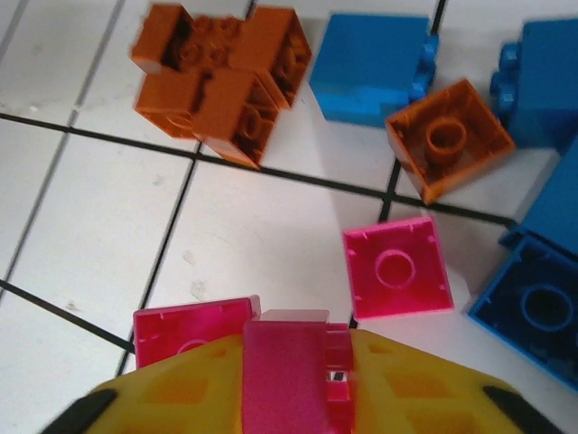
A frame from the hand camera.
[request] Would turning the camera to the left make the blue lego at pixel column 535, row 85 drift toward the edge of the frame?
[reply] yes
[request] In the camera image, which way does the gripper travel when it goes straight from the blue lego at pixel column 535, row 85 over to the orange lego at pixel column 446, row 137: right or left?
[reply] left
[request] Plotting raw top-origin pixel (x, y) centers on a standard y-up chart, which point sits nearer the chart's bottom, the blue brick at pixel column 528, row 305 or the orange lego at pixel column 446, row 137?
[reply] the orange lego
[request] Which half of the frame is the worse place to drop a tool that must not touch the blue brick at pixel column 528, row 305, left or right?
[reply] right
